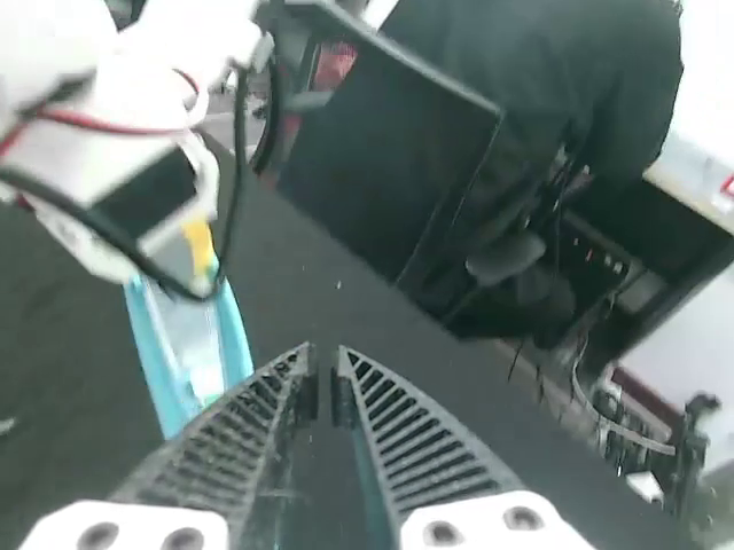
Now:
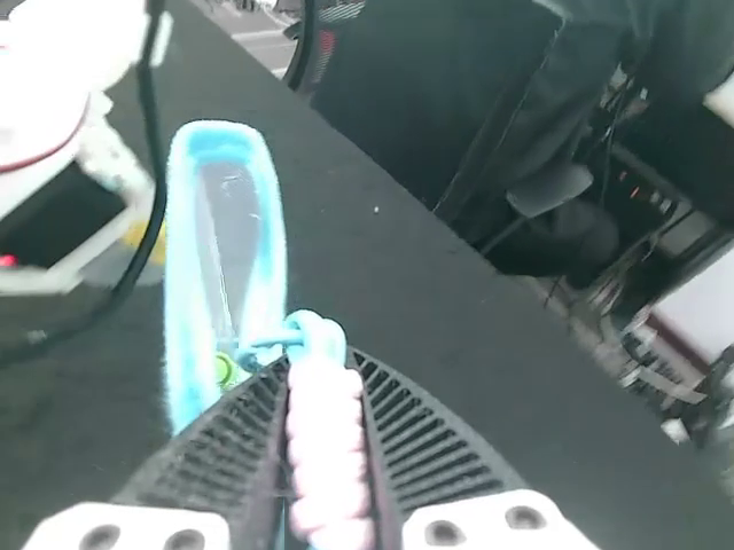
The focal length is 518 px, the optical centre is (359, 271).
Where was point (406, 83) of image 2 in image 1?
[366, 166]
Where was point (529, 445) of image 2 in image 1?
hidden
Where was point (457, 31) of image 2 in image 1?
[409, 122]
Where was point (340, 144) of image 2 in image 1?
[305, 228]
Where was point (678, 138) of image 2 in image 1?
[623, 204]
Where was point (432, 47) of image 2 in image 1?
[389, 135]
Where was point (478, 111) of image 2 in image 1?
[434, 191]
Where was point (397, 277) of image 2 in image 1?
[362, 353]
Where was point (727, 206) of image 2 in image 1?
[675, 266]
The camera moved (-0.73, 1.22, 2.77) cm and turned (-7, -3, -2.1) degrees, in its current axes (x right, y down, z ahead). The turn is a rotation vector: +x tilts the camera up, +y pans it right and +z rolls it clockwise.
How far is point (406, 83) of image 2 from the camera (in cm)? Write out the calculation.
In image 1: (366, 166)
Lens distortion: small
Corrected for the turn = (366, 166) rotated by (7, 3, 2.1) degrees = (399, 99)
Disparity in y = 99 − 83 = 16 px
Pixels from centre = 99 − 271 = -172 px
Depth = (focal length × move down − pixels from centre × move ahead) / disparity = (518 × 1.22 − (-172) × 2.77) / 16 = (631.96 − (-476.44)) / 16 = 1108.4 / 16 = 69.3 cm
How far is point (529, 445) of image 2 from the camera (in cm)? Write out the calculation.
In image 1: hidden, so can't triangulate
Depth by eye ≈ 40.2 cm
